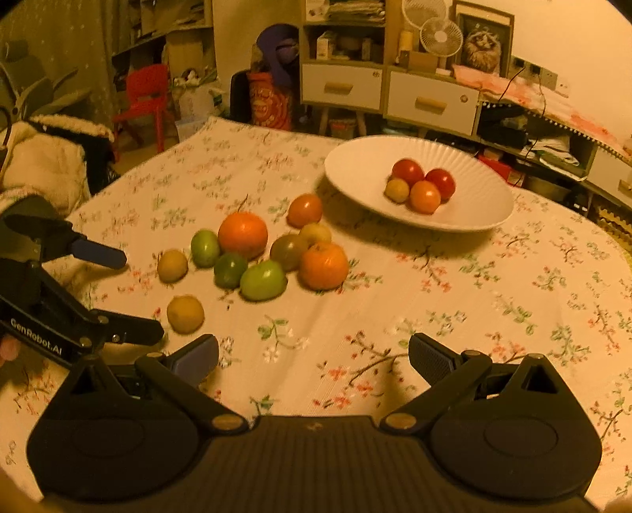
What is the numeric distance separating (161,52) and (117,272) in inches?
71.37

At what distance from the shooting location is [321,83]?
42.57 inches

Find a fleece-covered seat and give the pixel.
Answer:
[44, 158]

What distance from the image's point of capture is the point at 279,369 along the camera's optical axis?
17.3 cm

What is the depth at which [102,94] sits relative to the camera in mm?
1447

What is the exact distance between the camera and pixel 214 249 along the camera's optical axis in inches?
9.15

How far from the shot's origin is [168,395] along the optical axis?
0.062 metres

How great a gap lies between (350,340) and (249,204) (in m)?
0.192

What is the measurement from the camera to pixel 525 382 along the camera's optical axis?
0.063m

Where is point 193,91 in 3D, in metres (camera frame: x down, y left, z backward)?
(-0.978, 0.664, -1.310)

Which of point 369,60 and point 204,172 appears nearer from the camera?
point 204,172

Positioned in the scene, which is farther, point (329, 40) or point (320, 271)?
point (329, 40)

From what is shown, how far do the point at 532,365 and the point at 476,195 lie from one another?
27.1 centimetres

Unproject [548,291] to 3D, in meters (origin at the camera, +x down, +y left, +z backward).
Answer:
(0.021, -0.214, -0.204)

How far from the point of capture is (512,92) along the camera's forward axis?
76.4 centimetres

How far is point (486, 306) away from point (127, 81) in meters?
1.945

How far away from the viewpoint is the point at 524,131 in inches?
31.85

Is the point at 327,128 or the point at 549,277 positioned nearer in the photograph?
the point at 549,277

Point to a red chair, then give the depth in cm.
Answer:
(144, 99), 129.9 cm

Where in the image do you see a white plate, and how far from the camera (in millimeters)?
[478,205], 271 millimeters
